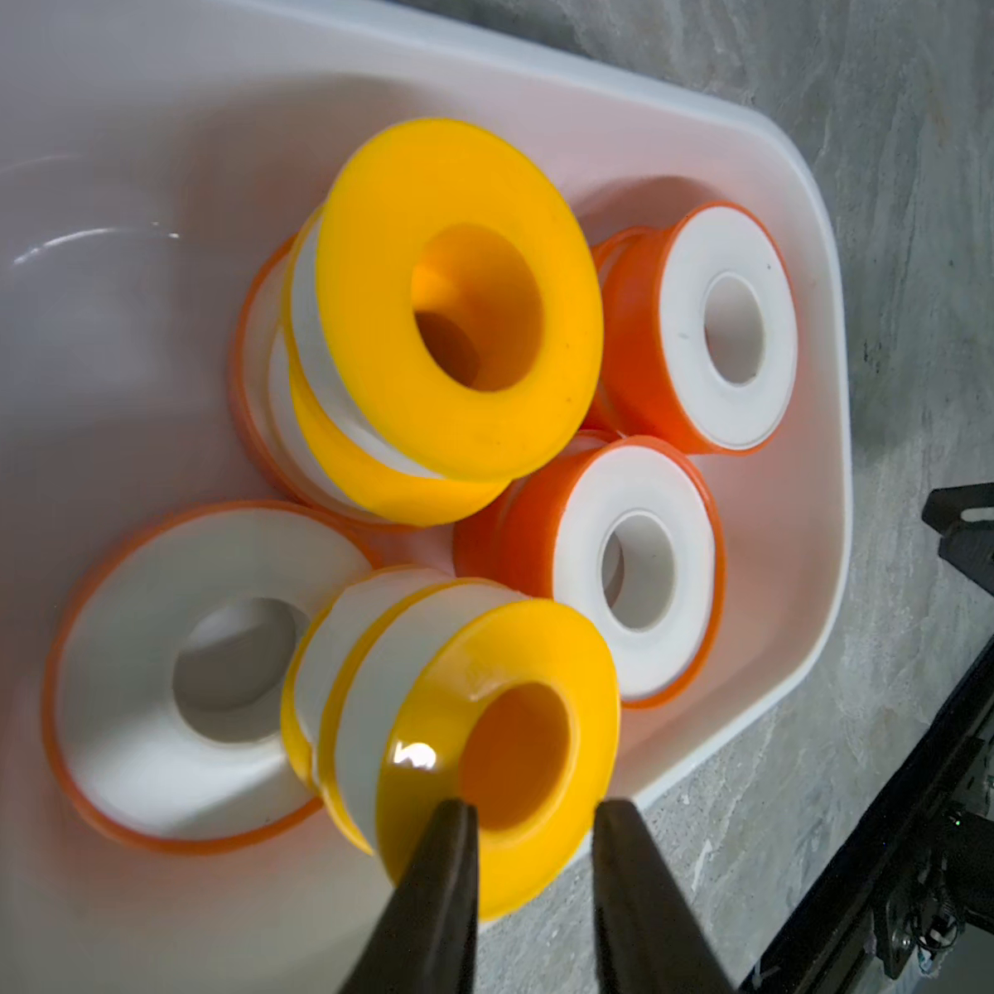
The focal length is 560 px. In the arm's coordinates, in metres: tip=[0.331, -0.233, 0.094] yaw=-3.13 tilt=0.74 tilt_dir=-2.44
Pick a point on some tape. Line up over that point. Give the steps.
Tape: at (171, 768)
Where the gripper would land: (518, 807)
Offset right in the picture ≈ -0.050 m
Offset up in the picture ≈ -0.001 m
Picture right, in the arm's axes = (cos(yaw), sin(yaw)) = (cos(-3.13), sin(-3.13)) = (-1.000, -0.012)
Picture up, in the arm's axes = (-sin(yaw), cos(yaw)) = (0.012, -1.000)
Move = offset right × picture right + offset up × picture up = -0.050 × (-1.000, -0.012) + (-0.001) × (0.012, -1.000) = (0.050, 0.002) m
New position = tip + move = (0.331, -0.233) + (0.050, 0.002) = (0.381, -0.231) m
Length of the move = √(0.050² + 0.002²) = 0.050 m
Lined up already (within 0.02 m)? 0.050 ≥ 0.02, so no
